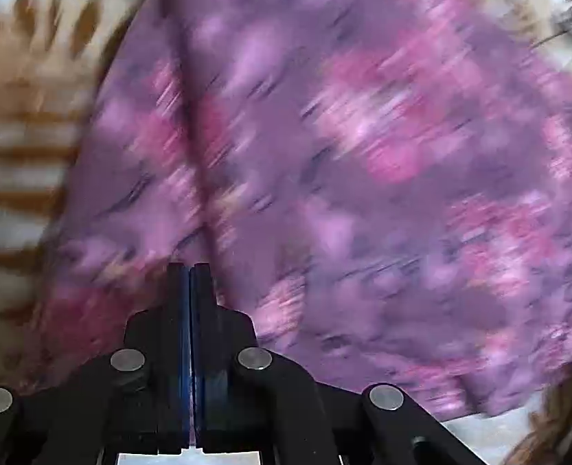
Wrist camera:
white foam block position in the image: no white foam block visible
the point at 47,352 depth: 10.3cm
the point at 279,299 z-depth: 13.6cm
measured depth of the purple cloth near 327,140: 15.4cm
